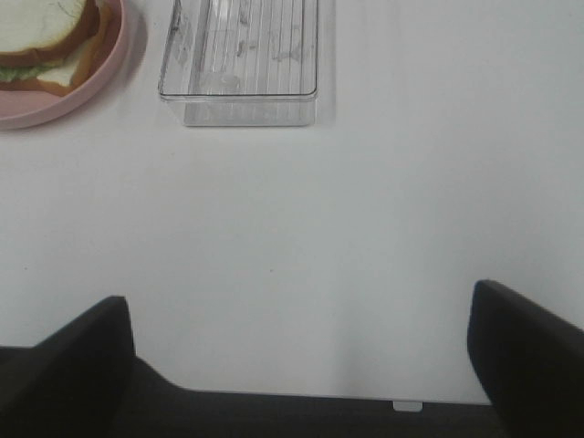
- the plate at 64,105 ↔ the point at 9,138 distance: 6.6 cm
- distance camera to the plate at 64,105: 41.0 cm
- the point at 257,353 / the point at 307,140 distance: 18.5 cm
- distance from camera to the point at 172,146: 41.1 cm
- true distance the point at 401,261 to the point at 273,172: 13.0 cm
- closer to camera (the point at 518,42 vs the point at 257,353): The point at 257,353
